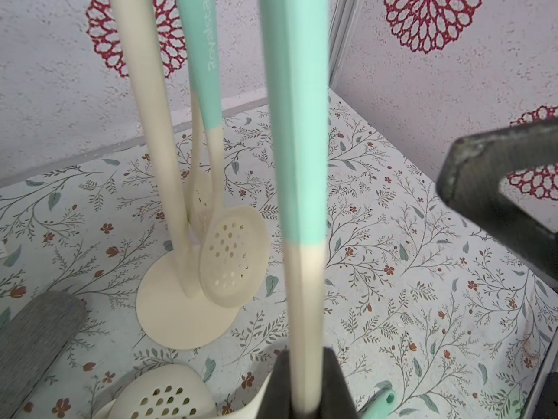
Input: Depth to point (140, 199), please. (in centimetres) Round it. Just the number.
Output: 50
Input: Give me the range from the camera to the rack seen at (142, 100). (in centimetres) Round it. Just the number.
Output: 18
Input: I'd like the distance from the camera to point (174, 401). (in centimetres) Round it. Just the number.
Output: 33
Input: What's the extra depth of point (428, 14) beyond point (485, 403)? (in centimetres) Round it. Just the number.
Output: 16
